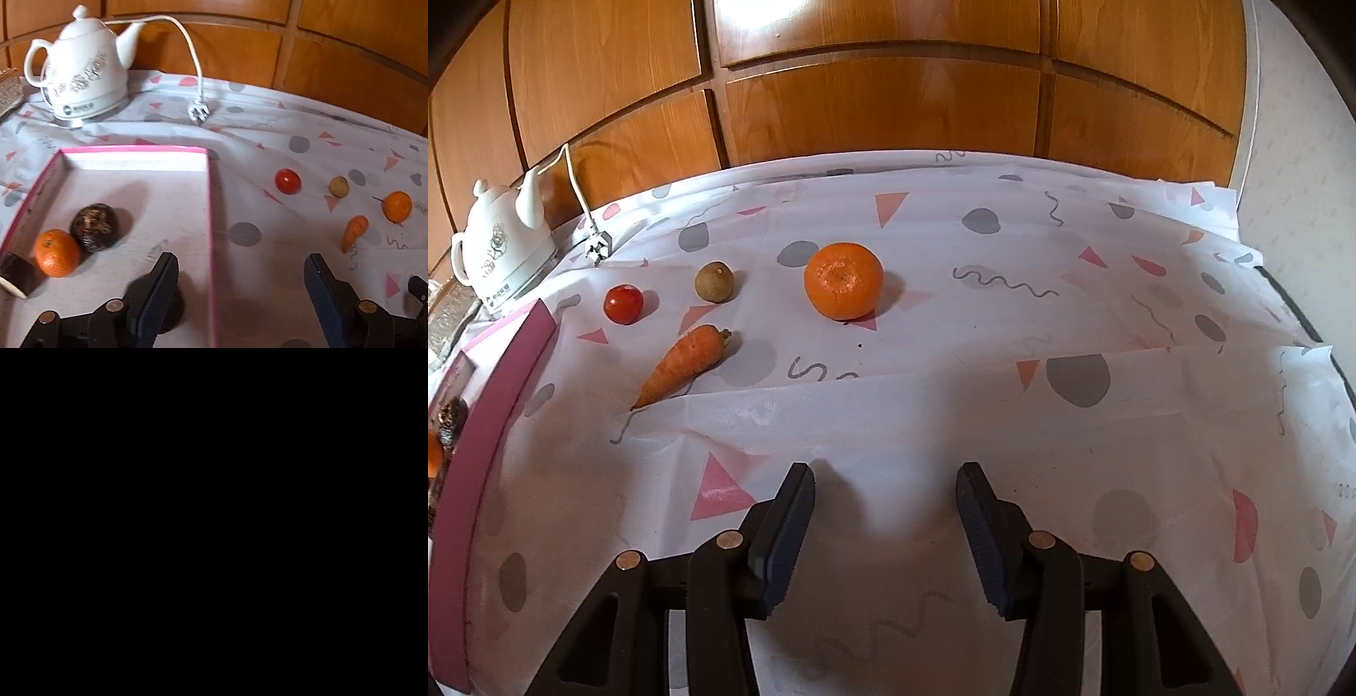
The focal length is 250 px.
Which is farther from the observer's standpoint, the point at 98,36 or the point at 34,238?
the point at 98,36

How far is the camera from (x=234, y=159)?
1.000ft

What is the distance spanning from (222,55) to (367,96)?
0.308 metres

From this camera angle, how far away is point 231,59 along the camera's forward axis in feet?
1.446

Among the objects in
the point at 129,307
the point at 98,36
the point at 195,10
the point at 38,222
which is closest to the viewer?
the point at 129,307

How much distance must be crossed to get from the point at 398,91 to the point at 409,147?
0.408 ft

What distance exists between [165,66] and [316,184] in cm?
37.4

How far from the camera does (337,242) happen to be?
0.735 feet

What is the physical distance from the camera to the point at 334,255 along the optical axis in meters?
0.211

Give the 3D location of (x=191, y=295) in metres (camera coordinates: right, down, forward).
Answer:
(-0.019, 0.092, 0.171)

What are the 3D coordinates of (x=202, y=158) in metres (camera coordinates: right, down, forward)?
(-0.012, -0.017, 0.270)

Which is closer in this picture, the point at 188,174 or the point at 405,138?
the point at 188,174

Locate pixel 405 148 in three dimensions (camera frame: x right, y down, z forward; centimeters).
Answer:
(39.7, -6.2, 40.0)

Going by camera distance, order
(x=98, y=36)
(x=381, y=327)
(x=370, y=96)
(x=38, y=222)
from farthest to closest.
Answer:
1. (x=370, y=96)
2. (x=98, y=36)
3. (x=38, y=222)
4. (x=381, y=327)

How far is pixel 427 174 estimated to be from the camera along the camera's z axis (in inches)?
12.62

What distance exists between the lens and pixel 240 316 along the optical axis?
161 mm

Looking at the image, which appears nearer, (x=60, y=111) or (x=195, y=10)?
(x=60, y=111)

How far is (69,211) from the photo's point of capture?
223 mm

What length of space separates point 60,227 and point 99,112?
0.226 meters

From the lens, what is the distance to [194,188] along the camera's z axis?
26.0 centimetres

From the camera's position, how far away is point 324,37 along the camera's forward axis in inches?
14.95

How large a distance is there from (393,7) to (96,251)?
23.09 inches

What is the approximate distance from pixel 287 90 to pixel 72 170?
406mm
